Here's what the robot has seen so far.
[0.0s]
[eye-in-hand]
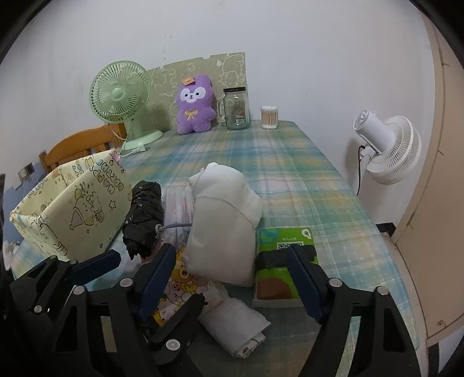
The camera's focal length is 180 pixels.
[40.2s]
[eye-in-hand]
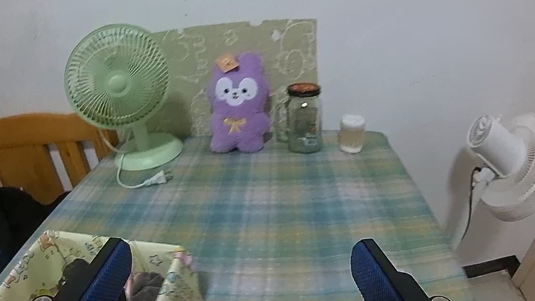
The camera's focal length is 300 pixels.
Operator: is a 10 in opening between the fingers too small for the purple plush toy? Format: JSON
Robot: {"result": false}
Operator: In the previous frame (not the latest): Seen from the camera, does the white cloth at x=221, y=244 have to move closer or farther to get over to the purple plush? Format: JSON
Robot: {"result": "farther"}
